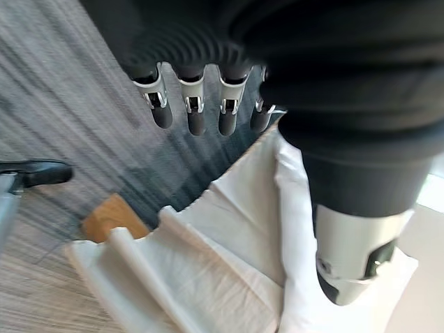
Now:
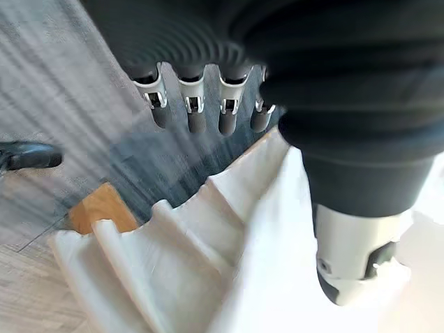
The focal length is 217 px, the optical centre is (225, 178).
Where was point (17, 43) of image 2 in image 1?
[25, 72]
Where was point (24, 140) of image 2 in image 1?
[37, 159]
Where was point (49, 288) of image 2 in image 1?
[67, 297]
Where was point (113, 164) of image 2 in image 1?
[119, 175]
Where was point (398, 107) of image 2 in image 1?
on the gripper
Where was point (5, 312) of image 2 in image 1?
[26, 322]
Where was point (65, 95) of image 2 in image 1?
[72, 116]
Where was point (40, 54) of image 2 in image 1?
[46, 81]
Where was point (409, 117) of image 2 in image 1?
on the gripper
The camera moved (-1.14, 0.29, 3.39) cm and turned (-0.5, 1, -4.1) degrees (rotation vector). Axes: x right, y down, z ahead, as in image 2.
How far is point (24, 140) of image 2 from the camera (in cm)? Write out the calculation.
Match in image 1: (37, 159)
Lens distortion: small
Corrected for the turn = (37, 159) rotated by (0.5, -1, 4.1) degrees = (32, 143)
Disparity in x = 32 - 24 = 8 px, too small to triangulate
Depth by eye ≈ 47.9 cm
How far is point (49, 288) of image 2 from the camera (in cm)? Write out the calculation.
Match in image 1: (67, 297)
Lens distortion: small
Corrected for the turn = (67, 297) rotated by (0.5, -1, 4.1) degrees = (54, 284)
Disparity in x = 54 - 49 = 5 px, too small to triangulate
Depth by eye ≈ 68.4 cm
